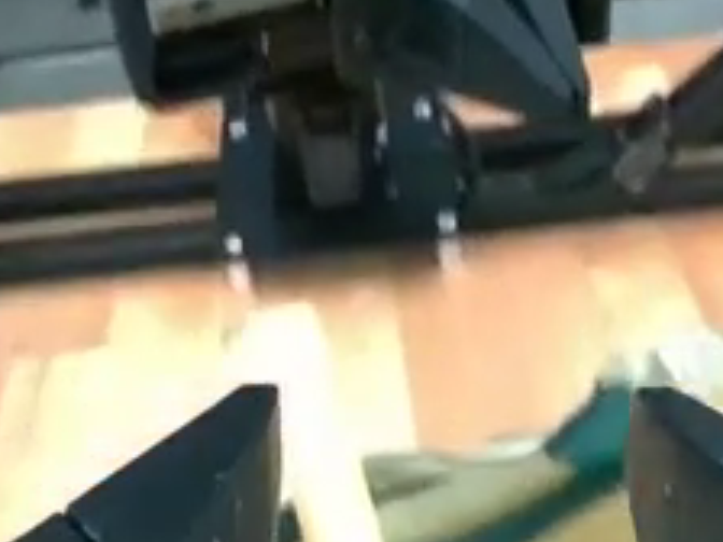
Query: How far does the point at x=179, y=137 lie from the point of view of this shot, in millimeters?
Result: About 638 mm from the camera.
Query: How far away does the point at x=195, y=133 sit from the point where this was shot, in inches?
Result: Somewhere near 25.2 in.
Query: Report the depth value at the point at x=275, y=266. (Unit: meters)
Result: It's roughly 0.546 m from the lens.
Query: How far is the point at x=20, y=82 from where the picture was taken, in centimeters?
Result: Roughly 249.6 cm.
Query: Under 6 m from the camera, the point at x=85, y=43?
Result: yes
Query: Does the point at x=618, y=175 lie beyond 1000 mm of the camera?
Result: no
